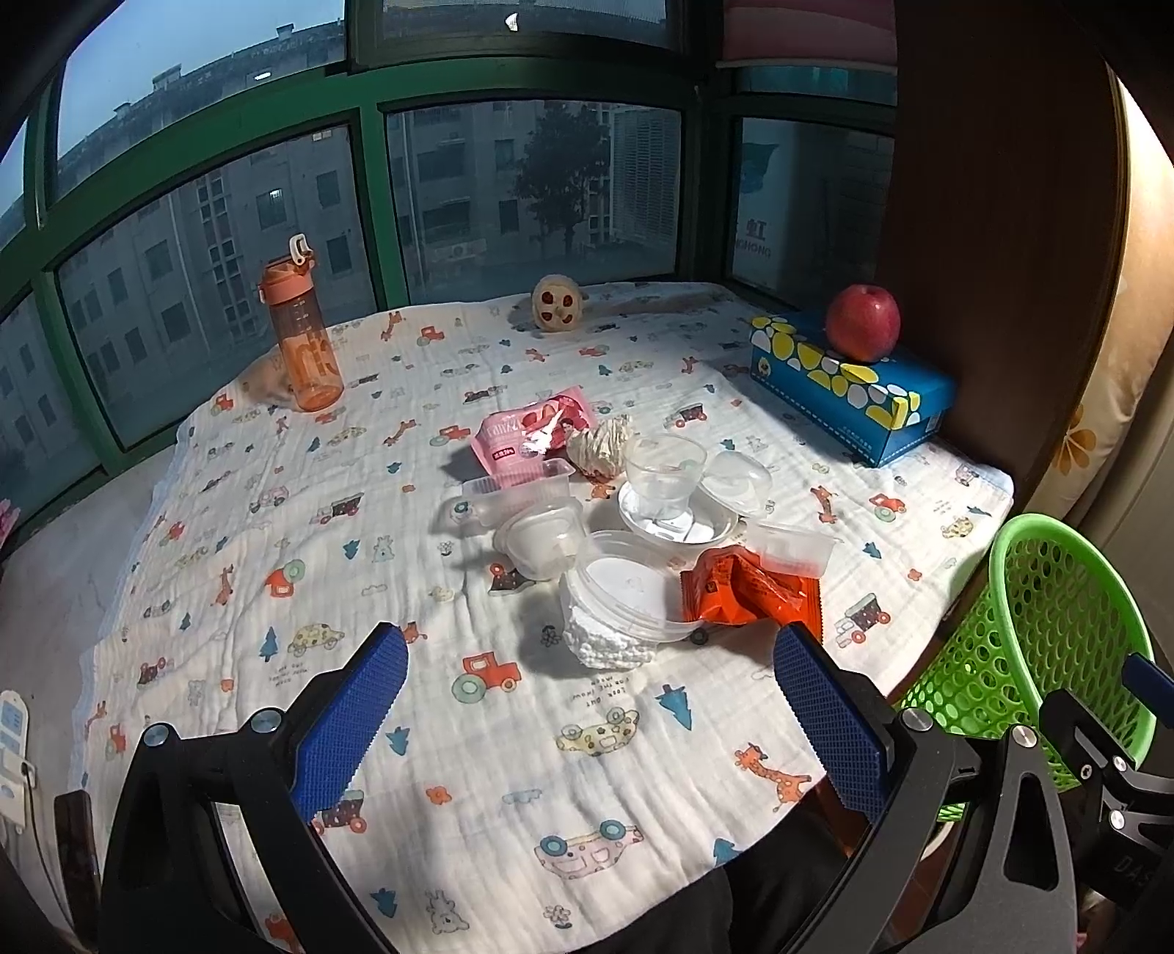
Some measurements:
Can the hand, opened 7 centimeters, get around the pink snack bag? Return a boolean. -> true
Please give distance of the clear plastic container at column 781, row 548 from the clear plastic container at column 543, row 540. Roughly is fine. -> about 17 centimeters
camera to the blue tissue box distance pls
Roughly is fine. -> about 36 centimeters
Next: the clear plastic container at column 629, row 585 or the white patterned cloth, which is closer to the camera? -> the white patterned cloth
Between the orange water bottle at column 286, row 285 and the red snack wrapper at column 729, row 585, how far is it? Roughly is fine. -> about 57 centimeters
